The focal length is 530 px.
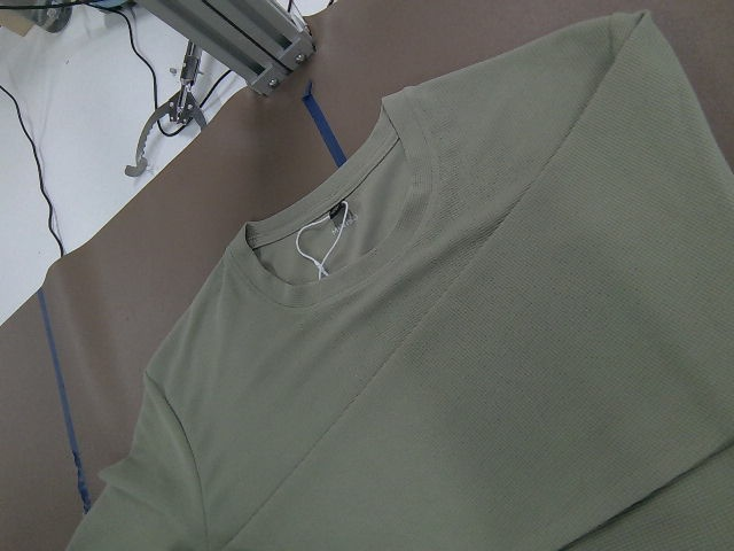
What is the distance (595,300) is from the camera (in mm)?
323

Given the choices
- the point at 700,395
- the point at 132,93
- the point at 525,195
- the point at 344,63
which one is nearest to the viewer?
the point at 700,395

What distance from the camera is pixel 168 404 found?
0.48 meters

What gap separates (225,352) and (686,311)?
0.35 metres

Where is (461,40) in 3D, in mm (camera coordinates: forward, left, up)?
(401, -70, 176)

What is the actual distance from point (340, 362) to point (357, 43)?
26.6 cm

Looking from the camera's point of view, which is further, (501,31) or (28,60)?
(28,60)

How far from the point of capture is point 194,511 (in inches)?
17.66

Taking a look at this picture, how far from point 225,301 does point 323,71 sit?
218 mm

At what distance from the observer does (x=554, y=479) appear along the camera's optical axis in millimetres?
315

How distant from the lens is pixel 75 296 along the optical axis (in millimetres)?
581

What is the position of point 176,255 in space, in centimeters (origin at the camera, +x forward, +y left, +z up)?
(51.4, 18.6, 1.8)

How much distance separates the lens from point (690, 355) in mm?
291

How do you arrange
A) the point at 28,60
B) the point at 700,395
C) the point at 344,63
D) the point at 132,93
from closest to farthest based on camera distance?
the point at 700,395 < the point at 344,63 < the point at 132,93 < the point at 28,60

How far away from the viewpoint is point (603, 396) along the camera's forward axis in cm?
31.1

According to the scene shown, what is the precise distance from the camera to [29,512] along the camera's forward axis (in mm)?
559

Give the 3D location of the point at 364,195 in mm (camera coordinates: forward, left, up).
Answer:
(418, 3, 62)

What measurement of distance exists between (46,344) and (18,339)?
2.26 inches

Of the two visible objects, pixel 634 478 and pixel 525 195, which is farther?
pixel 525 195

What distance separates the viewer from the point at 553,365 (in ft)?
1.08

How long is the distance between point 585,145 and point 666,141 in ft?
0.15

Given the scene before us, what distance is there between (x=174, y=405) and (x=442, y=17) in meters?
0.40

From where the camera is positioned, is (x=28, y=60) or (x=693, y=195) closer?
(x=693, y=195)
